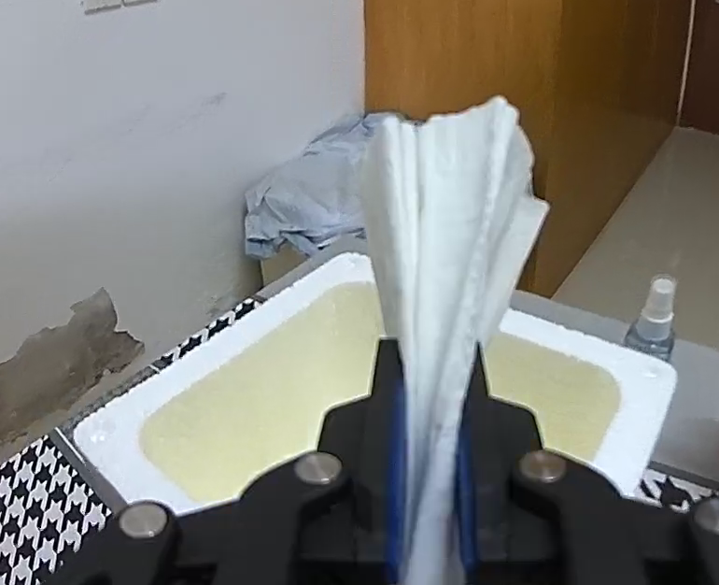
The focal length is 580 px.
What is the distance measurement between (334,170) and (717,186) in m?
2.161

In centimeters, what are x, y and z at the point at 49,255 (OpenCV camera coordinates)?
(-62.8, -5.3, 103.4)

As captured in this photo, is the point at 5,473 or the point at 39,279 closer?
the point at 5,473

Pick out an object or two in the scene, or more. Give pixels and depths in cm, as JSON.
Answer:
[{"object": "open white foam box", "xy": [641, 386], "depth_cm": 20.7}, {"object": "folded white cloth", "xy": [455, 246], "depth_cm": 11.1}]

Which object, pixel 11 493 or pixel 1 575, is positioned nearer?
pixel 1 575

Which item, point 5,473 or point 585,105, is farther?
point 585,105

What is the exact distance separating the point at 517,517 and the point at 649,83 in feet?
8.717

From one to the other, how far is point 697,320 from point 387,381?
1.871m

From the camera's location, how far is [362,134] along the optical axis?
154.0 cm

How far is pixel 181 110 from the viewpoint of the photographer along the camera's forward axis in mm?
1161

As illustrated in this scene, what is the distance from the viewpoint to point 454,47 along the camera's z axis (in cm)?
137.0

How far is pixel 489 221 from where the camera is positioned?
0.370 ft

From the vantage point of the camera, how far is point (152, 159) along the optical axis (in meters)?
1.151

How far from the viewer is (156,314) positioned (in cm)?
131.0

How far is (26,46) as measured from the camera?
2.733 ft

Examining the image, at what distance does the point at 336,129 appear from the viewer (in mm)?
1573

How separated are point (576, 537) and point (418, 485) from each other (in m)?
0.033

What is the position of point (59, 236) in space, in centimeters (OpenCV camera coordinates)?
(-60.8, -9.1, 104.0)
